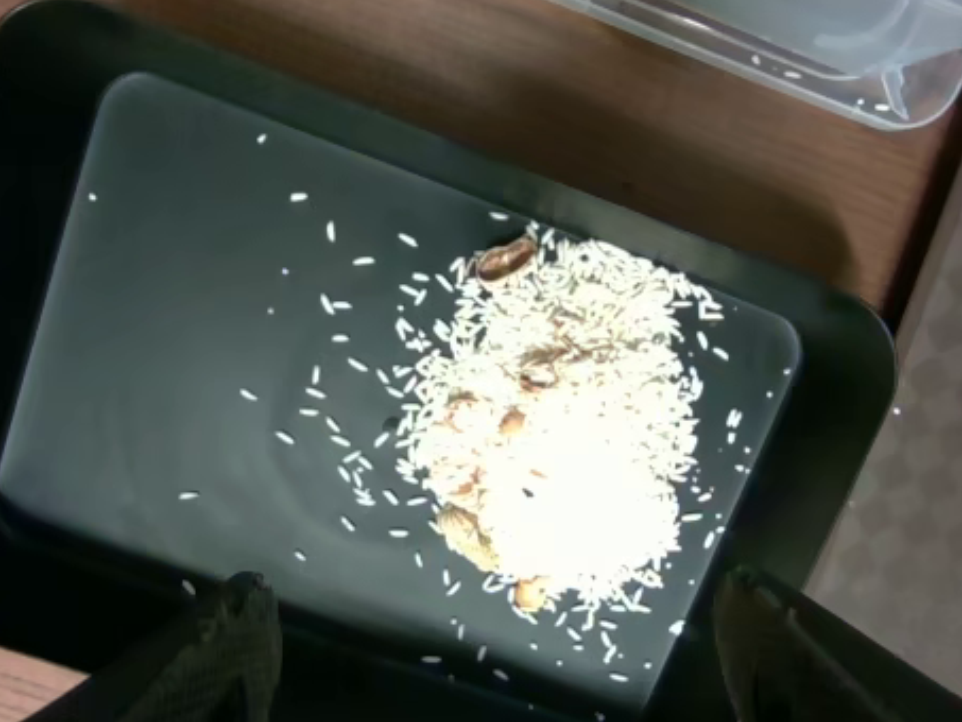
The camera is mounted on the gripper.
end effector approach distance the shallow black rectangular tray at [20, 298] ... 135 millimeters
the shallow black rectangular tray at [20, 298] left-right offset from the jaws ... 151 millimeters to the left
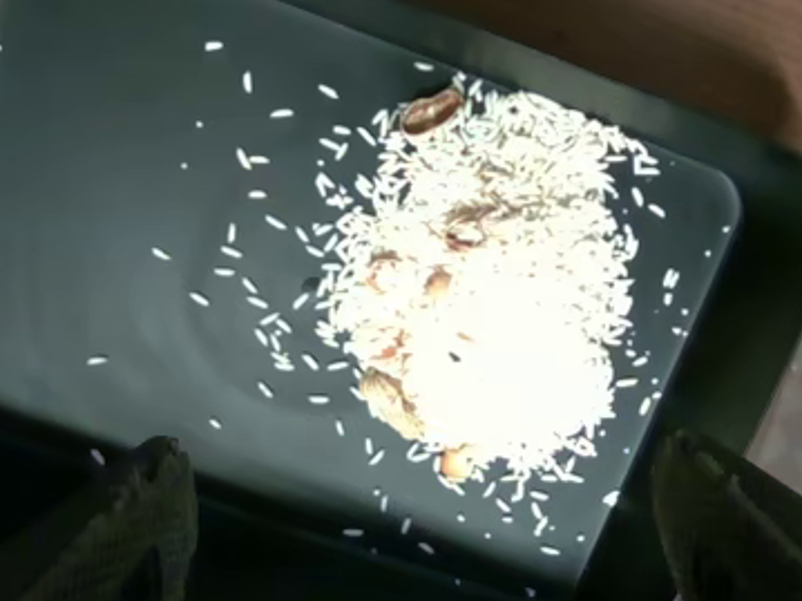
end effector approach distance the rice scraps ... 125 millimeters
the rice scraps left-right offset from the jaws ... 21 millimeters to the right
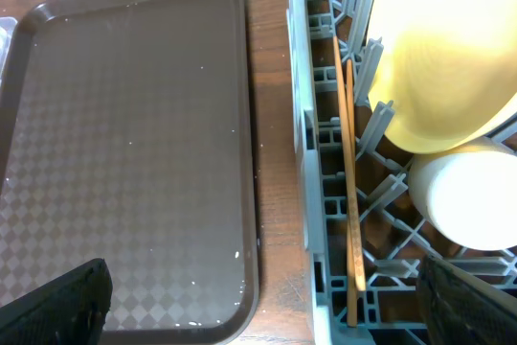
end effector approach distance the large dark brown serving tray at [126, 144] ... 245 millimeters
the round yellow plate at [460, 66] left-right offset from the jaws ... 135 millimeters to the right
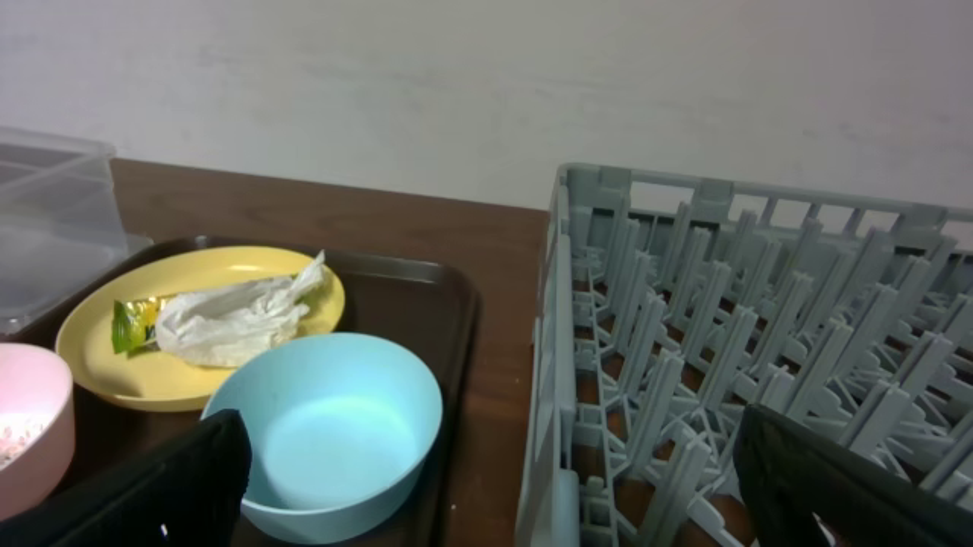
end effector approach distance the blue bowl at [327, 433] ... 150 millimeters
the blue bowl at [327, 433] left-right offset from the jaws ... 91 millimeters to the left
